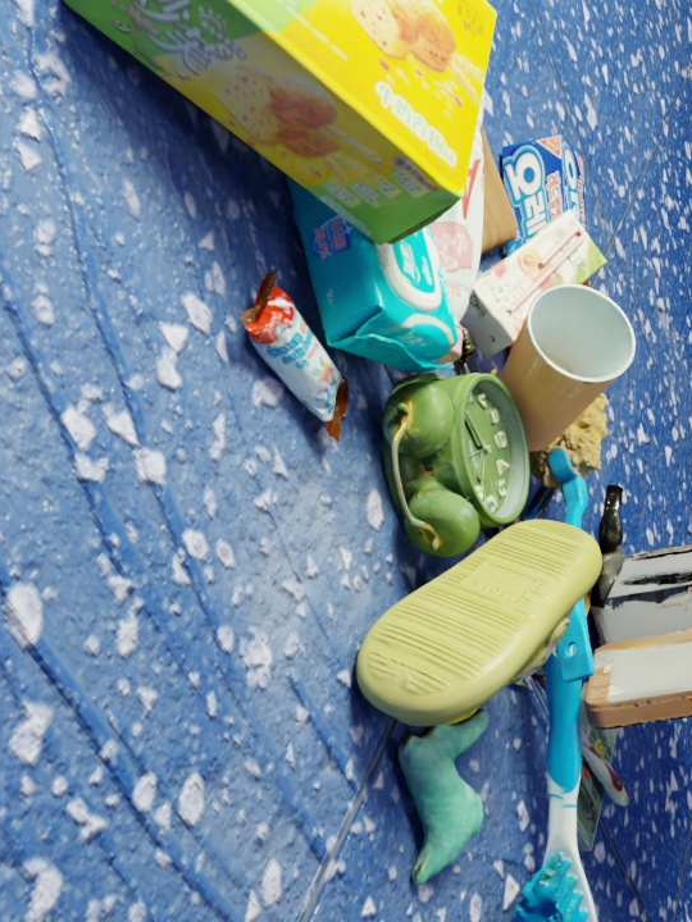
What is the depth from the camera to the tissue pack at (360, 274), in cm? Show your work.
Edge pixels: (289, 181), (435, 369)
Actual span across the view ~ 14.2 cm
Apparent span = sqrt((435 - 289)**2 + (369 - 181)**2) = 238 px
Focal length ~ 1180 px
Depth = focal length * actual span / apparent span = 1180 * 14.2 / 238 = 70.4 cm
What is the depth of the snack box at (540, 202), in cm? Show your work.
Edge pixels: (548, 137), (578, 282)
Actual span across the view ~ 12.3 cm
Apparent span = sqrt((578 - 548)**2 + (282 - 137)**2) = 148 px
Depth = focal length * actual span / apparent span = 1180 * 12.3 / 148 = 98.1 cm
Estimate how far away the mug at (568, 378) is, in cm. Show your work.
Edge pixels: (617, 304), (517, 408)
Actual span across the view ~ 10.3 cm
Apparent span = sqrt((617 - 517)**2 + (408 - 304)**2) = 144 px
Depth = focal length * actual span / apparent span = 1180 * 10.3 / 144 = 84.4 cm
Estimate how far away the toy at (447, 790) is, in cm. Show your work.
Edge pixels: (437, 725), (428, 880)
Actual span across the view ~ 9.6 cm
Apparent span = sqrt((437 - 428)**2 + (880 - 725)**2) = 155 px
Depth = focal length * actual span / apparent span = 1180 * 9.6 / 155 = 73.1 cm
